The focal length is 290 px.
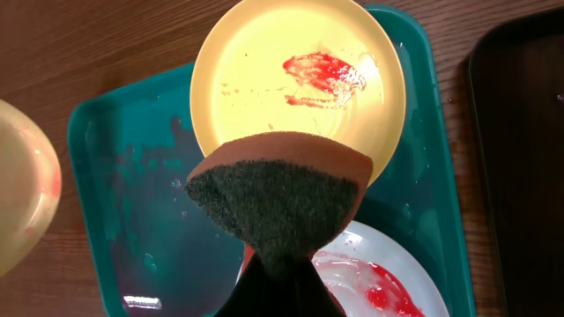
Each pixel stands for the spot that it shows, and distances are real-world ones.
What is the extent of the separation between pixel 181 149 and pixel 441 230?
0.863ft

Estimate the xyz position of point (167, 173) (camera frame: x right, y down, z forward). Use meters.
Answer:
(-0.126, 0.019, 0.323)

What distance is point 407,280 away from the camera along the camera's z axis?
0.23 metres

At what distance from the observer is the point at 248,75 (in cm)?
26.1

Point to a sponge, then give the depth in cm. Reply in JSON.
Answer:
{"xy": [281, 195], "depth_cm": 8.2}

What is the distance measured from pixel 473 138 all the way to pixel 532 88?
49mm

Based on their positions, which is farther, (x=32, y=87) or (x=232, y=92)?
(x=32, y=87)

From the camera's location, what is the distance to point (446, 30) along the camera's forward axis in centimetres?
21.9

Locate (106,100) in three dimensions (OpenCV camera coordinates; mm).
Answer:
(-204, -67, 334)

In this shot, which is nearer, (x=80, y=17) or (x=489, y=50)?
(x=489, y=50)

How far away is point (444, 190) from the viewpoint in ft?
0.73

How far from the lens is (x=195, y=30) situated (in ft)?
0.97

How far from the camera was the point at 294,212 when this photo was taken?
83 millimetres

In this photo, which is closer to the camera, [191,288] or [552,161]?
[552,161]

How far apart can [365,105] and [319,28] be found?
0.07m

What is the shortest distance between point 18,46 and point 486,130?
1.859 feet

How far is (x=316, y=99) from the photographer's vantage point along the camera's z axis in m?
0.24

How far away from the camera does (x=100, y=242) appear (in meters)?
0.36
